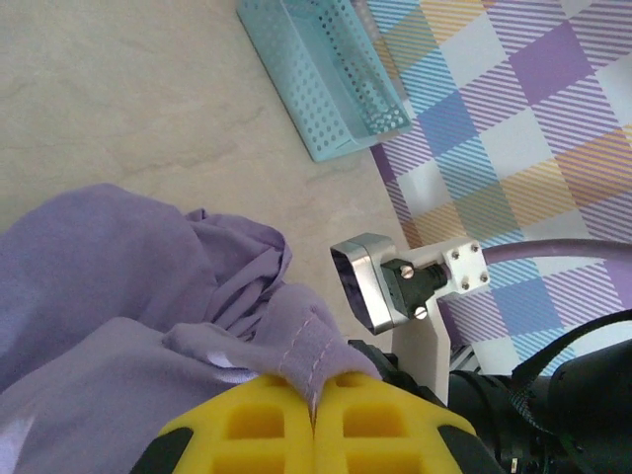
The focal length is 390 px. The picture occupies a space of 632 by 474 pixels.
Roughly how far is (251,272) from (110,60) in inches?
10.73

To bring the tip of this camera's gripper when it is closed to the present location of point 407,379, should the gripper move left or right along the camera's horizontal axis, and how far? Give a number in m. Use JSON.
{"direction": "right", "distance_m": 0.046}

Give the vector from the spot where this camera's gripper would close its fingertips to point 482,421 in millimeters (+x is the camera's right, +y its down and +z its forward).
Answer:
(79, 50, 86)

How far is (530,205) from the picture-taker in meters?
0.63

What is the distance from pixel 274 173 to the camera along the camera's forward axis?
524mm

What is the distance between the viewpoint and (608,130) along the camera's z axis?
551 mm

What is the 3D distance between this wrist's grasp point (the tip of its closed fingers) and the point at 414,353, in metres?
0.11

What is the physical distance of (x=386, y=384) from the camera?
78mm

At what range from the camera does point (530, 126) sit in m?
0.61

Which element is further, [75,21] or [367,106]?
[367,106]

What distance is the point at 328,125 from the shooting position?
54.5 cm

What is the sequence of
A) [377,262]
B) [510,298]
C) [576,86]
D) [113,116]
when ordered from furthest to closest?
[510,298] → [576,86] → [113,116] → [377,262]

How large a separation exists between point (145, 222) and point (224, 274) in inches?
3.72

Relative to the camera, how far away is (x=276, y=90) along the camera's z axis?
0.59m

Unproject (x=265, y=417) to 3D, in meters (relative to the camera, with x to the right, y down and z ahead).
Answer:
(-0.008, 0.033, 0.072)

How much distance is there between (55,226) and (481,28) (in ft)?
2.24

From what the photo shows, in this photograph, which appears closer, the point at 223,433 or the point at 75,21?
the point at 223,433

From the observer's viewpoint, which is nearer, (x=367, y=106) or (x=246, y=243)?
(x=246, y=243)

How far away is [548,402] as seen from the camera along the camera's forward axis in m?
0.18

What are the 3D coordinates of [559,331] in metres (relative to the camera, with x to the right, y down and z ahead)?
(0.411, 0.153, 0.634)

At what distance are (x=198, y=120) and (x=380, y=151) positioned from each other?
433 mm

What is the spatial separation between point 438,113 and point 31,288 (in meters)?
0.67

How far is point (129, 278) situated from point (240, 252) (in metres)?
0.12

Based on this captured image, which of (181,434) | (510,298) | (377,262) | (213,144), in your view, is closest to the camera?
(181,434)

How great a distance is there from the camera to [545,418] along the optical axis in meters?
0.18

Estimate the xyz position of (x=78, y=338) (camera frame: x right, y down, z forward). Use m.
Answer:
(-0.164, 0.070, 0.271)

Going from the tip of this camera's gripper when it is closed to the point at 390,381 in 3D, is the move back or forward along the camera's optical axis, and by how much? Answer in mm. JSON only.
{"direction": "forward", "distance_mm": 92}
